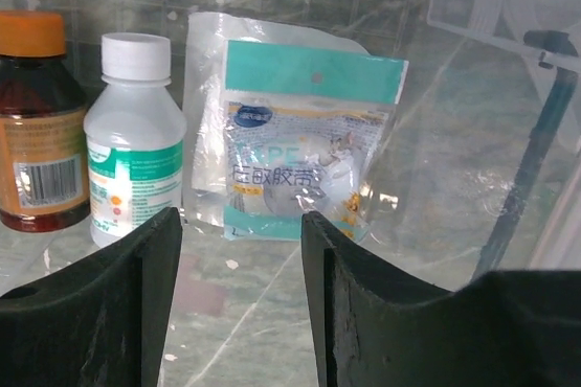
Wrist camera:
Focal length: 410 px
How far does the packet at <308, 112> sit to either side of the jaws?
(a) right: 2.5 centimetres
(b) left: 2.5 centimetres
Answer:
a
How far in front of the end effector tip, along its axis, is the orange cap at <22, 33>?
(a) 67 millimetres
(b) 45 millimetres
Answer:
a
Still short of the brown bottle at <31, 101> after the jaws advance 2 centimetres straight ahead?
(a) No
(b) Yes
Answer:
b
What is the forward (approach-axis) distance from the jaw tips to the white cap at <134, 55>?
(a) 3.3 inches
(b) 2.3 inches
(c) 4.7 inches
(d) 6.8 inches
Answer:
b
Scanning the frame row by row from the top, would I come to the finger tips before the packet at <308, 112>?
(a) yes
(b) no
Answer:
b
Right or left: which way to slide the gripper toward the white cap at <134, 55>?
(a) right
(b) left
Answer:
b
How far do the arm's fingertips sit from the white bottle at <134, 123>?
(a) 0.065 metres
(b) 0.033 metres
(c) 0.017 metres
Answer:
a
